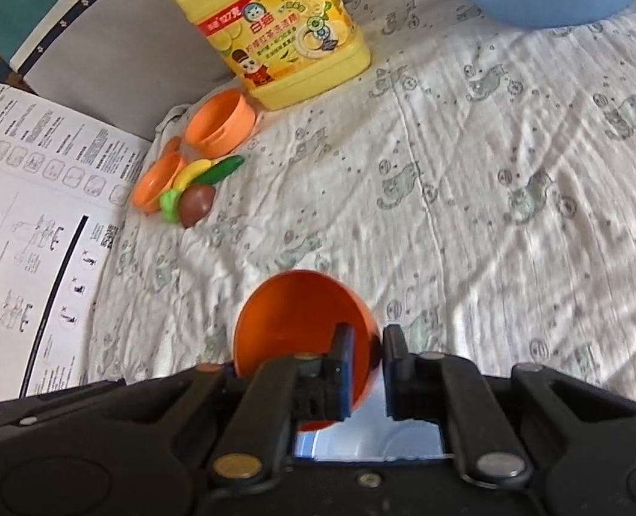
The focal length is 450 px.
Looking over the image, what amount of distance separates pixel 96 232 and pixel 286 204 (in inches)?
15.35

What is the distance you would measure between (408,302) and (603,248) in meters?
0.134

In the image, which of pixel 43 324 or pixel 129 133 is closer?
pixel 43 324

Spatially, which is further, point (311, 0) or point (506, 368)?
point (311, 0)

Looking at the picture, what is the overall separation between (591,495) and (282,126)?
47.8 cm

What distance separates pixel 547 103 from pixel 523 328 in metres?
0.190

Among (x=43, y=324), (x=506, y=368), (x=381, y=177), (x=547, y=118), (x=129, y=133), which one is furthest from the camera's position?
(x=129, y=133)

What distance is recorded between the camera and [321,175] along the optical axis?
408 mm

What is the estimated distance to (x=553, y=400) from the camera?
2.83 inches

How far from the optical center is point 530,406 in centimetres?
7.5

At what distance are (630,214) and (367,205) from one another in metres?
0.205

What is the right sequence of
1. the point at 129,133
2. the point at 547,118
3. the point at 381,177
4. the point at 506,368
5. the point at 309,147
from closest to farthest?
the point at 506,368
the point at 547,118
the point at 381,177
the point at 309,147
the point at 129,133

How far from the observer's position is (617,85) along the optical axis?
0.903 feet

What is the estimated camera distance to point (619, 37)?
290 millimetres

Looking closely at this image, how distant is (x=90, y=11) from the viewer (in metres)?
0.566

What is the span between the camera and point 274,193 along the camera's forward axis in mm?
434

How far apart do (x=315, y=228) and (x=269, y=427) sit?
12.53 inches

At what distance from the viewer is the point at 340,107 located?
0.446 meters

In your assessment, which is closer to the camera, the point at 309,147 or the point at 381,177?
the point at 381,177

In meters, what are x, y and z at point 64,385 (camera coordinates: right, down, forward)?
(-0.341, 0.173, 0.512)

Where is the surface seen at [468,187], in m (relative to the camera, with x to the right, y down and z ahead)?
(0.112, -0.052, 0.318)

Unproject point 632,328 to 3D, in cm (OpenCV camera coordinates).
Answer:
(17.3, 4.3, 20.3)

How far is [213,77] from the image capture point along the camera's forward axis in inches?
26.01
